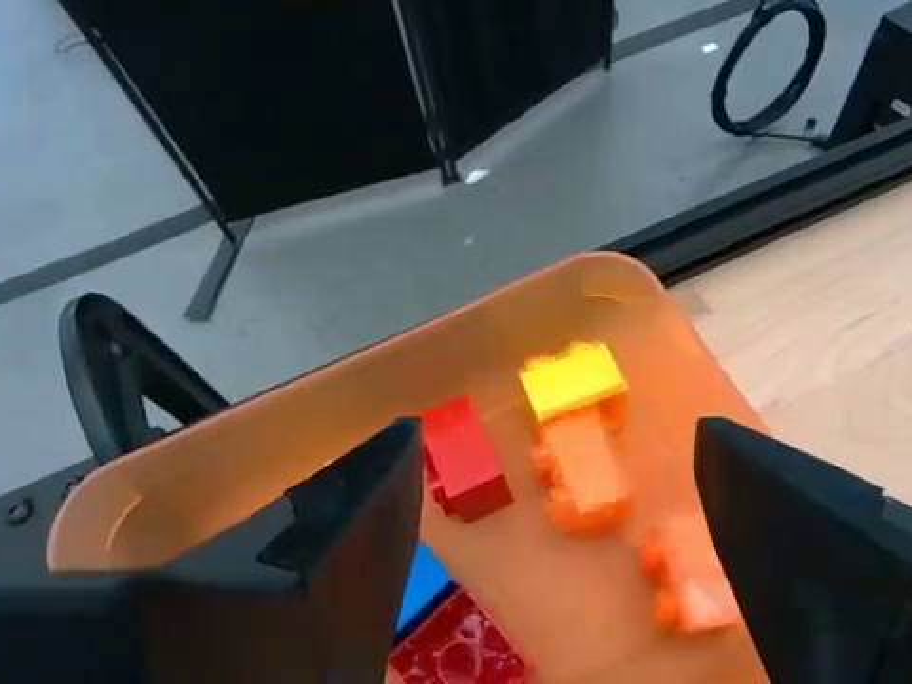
> Compute the x-y correction (end-effector frame, no approach) needed to point the gripper at the orange tray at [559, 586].
0.010 m right, then 0.087 m down.
> Give the horizontal offset in the image from the fingertips to the small orange block at [694, 597].
0.043 m right.
> Which side would I find the yellow block at [572, 380] on relative to my fingers, left or right?
Right.
> how far do I still have to push forward to be even with the small orange block at [694, 597]
0.037 m.
> the move, not forward, that aims the claw at the red block at [466, 477]?
0.021 m left, then 0.050 m down.
> Distance the end effector must still advance to come level with the orange tray?
0.067 m.
